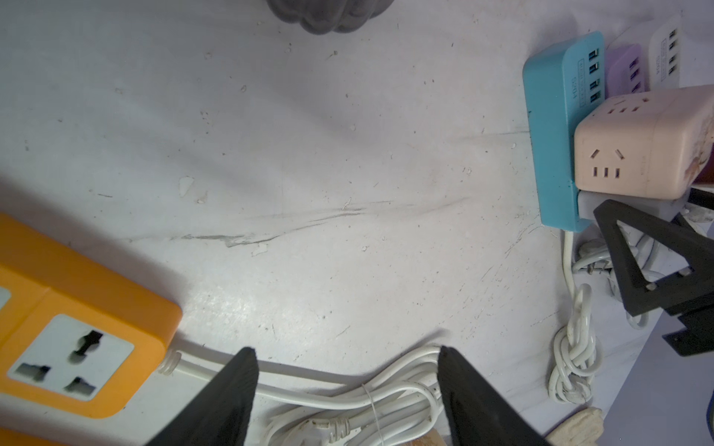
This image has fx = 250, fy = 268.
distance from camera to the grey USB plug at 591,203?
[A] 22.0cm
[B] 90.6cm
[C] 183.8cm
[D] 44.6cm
[A]
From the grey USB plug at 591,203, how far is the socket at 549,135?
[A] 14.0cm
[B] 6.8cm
[B]
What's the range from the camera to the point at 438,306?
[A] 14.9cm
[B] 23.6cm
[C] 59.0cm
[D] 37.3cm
[B]
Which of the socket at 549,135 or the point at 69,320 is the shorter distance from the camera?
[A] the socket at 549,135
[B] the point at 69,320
[B]
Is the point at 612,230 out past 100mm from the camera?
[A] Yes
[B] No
[A]
